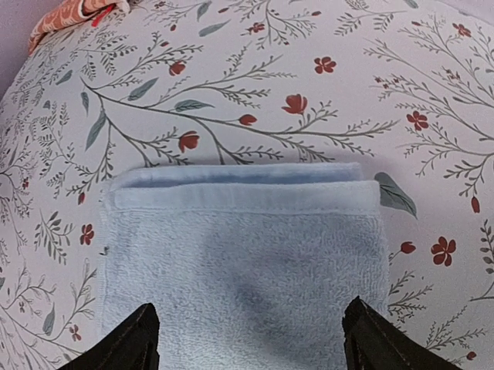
the light blue towel at column 251, row 257 depth (from camera): 5in
